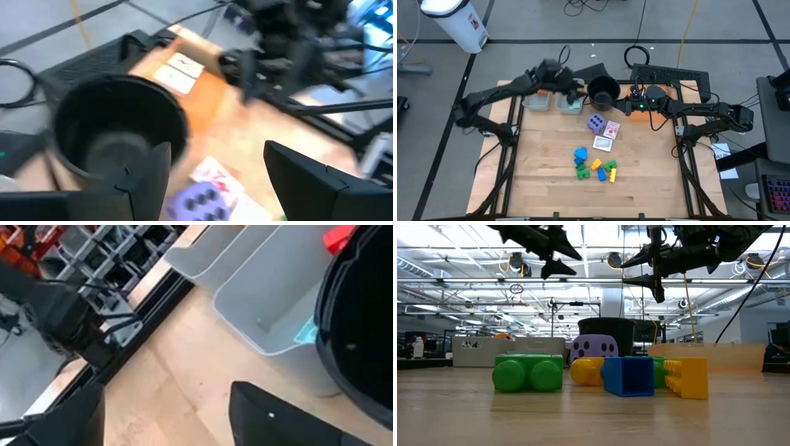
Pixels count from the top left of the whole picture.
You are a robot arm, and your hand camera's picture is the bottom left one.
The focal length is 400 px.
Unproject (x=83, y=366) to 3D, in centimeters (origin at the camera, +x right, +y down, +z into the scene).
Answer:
(-20.4, 5.5, 70.1)

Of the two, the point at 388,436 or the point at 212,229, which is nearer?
the point at 388,436

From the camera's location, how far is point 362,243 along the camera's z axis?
259 mm

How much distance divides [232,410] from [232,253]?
1.255 feet

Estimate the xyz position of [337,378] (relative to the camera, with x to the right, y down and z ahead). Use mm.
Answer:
(65, 20, 201)

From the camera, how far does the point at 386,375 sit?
0.26m

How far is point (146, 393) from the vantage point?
0.55m

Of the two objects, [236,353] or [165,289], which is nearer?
[236,353]

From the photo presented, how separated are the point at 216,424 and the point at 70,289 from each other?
12.43 inches

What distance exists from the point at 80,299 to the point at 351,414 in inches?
16.25

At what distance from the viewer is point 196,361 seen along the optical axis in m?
0.52

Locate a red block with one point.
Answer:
(345, 231)

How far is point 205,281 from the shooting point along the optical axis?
489mm

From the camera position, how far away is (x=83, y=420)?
0.253 ft

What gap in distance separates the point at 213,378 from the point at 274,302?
110mm

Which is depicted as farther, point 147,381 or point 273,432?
point 147,381

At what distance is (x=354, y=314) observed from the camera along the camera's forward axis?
253 millimetres

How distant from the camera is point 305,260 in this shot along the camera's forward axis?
44.7cm
